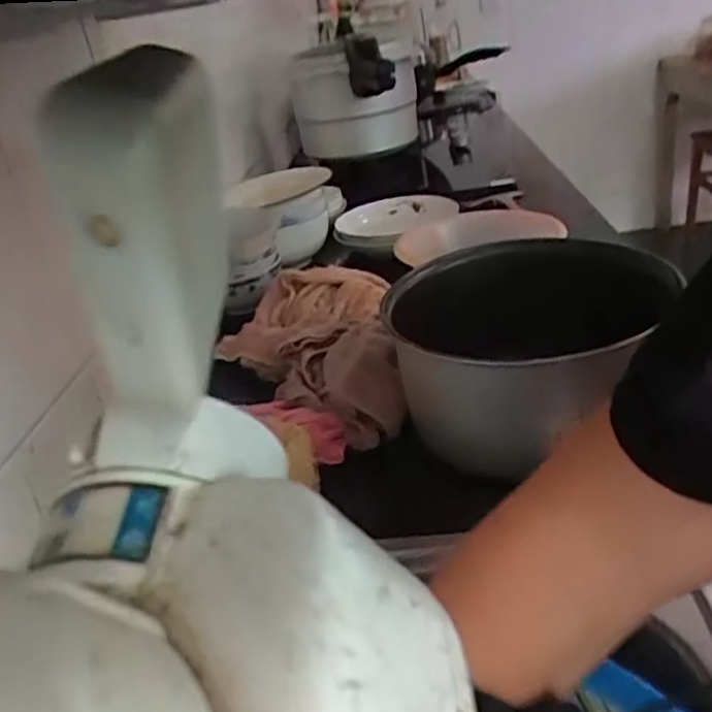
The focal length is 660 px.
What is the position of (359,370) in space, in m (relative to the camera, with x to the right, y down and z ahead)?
(0.003, 0.012, 0.543)

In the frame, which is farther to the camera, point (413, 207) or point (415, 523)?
point (413, 207)

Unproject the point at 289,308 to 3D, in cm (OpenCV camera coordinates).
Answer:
(-7.0, -5.0, 69.9)

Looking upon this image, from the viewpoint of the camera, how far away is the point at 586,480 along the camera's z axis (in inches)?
10.68

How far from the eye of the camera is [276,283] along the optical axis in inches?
28.10

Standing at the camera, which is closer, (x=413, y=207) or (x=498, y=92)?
(x=413, y=207)

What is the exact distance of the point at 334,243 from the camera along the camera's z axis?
92.5 cm

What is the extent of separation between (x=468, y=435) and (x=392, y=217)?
20.30 inches

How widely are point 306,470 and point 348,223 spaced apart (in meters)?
0.562

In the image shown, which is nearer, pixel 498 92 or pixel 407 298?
pixel 407 298

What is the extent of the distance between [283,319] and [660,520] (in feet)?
1.610

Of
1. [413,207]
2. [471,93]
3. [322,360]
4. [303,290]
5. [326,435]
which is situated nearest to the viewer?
[326,435]

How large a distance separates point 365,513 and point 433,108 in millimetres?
1522

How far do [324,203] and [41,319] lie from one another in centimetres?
41.7

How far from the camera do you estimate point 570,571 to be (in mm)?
263

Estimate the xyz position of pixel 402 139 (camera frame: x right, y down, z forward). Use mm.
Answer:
(81, -373, 1147)

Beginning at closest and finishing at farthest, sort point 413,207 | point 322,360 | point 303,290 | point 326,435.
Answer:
point 326,435
point 322,360
point 303,290
point 413,207

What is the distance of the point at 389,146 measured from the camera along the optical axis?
114.4 centimetres

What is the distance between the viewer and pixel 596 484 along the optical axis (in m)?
0.268

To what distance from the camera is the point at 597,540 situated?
26.1cm

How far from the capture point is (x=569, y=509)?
270mm

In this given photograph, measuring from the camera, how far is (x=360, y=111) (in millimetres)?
1069

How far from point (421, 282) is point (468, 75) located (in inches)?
69.27
